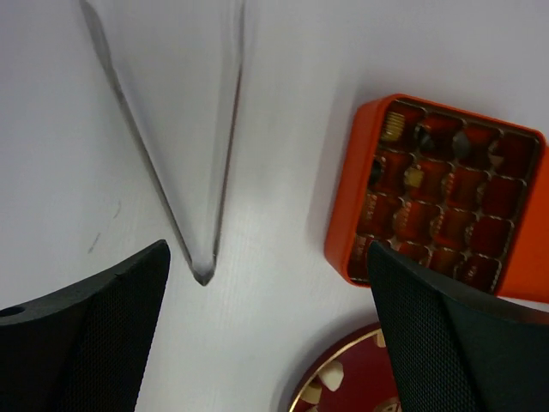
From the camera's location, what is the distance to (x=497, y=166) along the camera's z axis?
34.9cm

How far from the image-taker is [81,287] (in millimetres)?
94

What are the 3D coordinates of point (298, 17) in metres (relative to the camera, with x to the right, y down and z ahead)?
(0.023, -0.183, 0.322)

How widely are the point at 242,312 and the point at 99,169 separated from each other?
0.678ft

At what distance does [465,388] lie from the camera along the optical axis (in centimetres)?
7.7

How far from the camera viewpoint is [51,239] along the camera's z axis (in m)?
0.322

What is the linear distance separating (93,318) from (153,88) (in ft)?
0.905

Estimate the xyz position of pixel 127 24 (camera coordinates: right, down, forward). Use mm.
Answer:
(-133, -165, 300)

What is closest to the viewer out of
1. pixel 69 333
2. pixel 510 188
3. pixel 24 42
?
pixel 69 333

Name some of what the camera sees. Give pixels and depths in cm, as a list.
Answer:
- box (443,190): 35.8 cm

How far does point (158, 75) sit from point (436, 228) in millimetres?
327

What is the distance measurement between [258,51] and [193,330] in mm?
294

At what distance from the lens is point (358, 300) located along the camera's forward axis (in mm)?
390

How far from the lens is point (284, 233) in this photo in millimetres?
361

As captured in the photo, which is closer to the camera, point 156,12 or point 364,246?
point 156,12

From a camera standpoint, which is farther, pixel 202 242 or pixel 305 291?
pixel 305 291

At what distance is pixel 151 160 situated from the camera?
0.324m

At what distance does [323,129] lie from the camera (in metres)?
0.346
